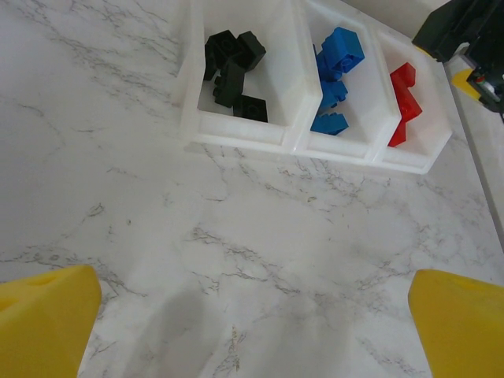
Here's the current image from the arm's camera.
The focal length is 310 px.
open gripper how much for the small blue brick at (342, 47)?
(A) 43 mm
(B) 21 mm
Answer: (A)
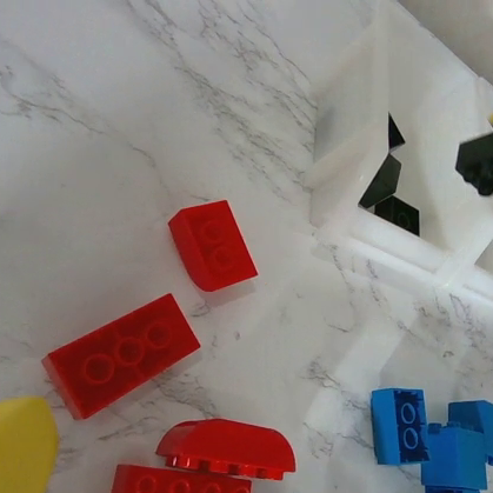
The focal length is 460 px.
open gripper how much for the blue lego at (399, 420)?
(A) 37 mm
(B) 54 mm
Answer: (A)
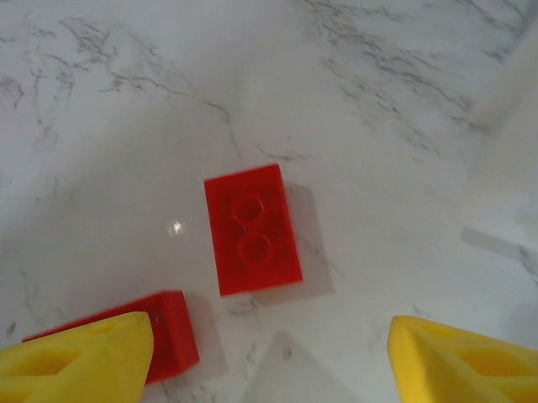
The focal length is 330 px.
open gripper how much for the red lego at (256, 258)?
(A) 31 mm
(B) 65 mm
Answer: (A)
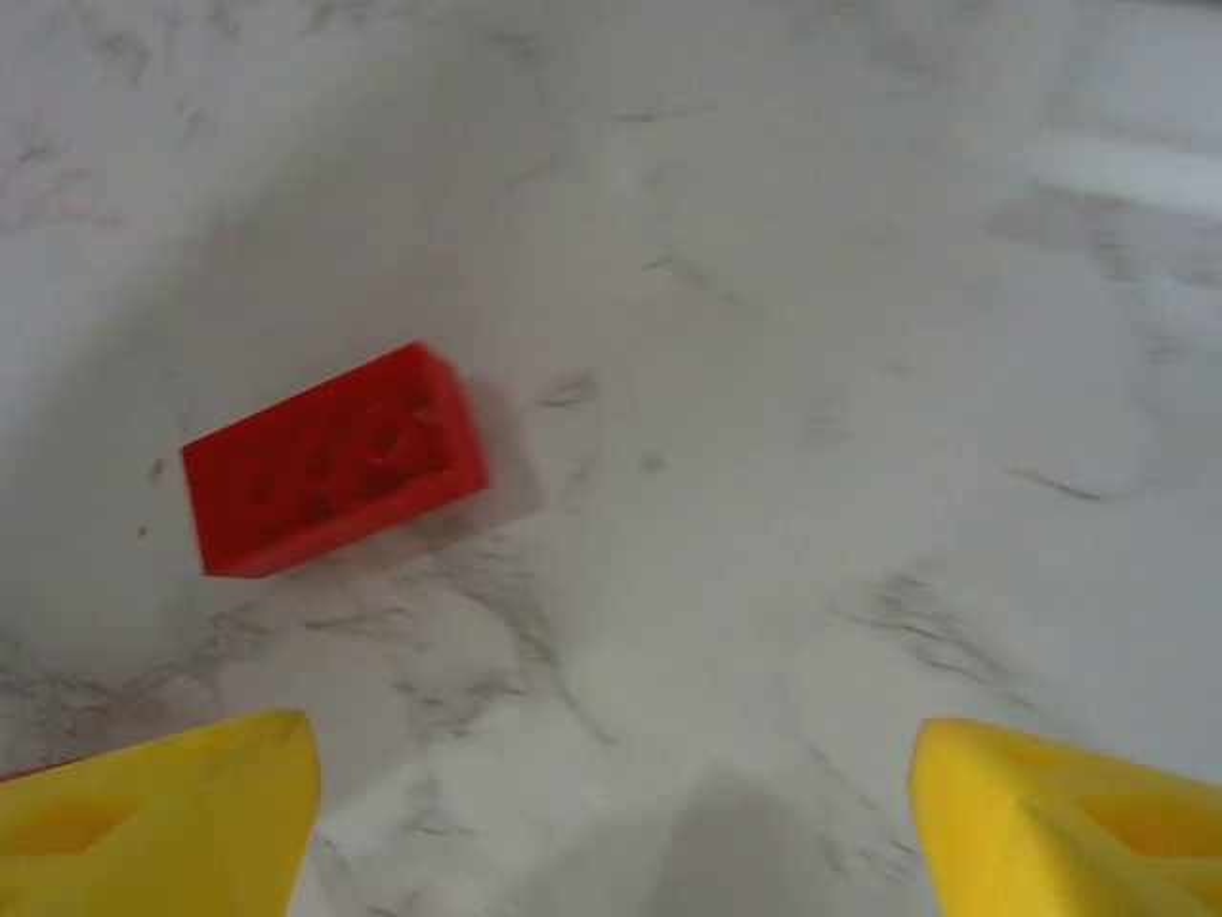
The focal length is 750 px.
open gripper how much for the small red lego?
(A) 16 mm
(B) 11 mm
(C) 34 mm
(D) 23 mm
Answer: (C)
